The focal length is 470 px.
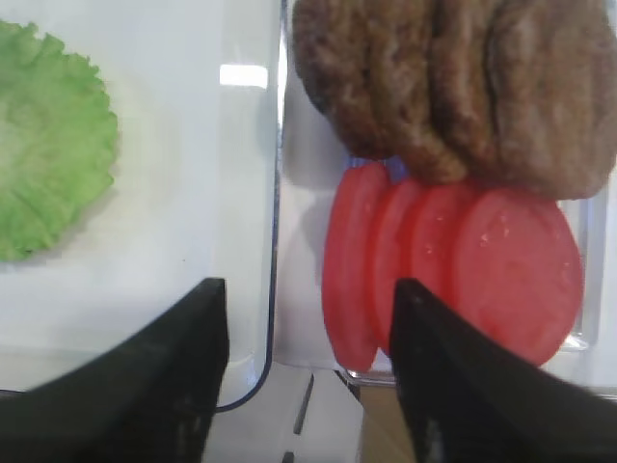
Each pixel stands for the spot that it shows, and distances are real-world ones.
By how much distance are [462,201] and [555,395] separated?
137 millimetres

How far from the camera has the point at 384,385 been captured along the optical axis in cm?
24.1

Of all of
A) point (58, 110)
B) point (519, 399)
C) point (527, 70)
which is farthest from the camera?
point (58, 110)

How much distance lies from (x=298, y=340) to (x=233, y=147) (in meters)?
0.104

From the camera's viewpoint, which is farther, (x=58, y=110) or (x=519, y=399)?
(x=58, y=110)

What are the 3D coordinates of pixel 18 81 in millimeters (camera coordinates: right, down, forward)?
(-138, -64, 224)

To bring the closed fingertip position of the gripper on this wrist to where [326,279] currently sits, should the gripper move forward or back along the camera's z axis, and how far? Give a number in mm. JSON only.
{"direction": "forward", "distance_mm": 46}

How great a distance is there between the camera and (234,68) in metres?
0.237

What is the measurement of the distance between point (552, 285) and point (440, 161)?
0.084 m

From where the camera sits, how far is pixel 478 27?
0.558 ft

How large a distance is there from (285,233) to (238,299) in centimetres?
4.1

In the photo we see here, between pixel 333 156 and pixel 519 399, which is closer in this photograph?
pixel 519 399

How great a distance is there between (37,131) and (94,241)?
0.194ft

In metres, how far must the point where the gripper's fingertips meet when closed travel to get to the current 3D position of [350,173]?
0.068

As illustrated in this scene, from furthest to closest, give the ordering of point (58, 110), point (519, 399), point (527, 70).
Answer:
point (58, 110)
point (527, 70)
point (519, 399)

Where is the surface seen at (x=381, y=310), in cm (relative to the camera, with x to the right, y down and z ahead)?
(2.7, 3.5, 17.9)

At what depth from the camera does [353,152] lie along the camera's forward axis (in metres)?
0.180

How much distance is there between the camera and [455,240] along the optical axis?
0.188 metres

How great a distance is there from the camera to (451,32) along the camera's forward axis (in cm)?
17.0

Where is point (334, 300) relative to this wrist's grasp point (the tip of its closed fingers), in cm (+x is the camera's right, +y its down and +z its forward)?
(0.9, 0.5, 4.7)

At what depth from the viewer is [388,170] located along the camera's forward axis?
190 mm

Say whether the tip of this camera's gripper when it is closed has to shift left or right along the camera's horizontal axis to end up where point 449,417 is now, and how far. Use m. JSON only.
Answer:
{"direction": "right", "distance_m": 0.023}

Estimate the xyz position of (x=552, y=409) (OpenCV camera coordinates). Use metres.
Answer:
(0.031, 0.025, 0.061)

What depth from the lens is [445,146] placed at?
0.182 metres

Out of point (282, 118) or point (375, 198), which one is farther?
point (282, 118)

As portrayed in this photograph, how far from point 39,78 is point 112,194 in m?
0.063

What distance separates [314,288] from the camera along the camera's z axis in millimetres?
240
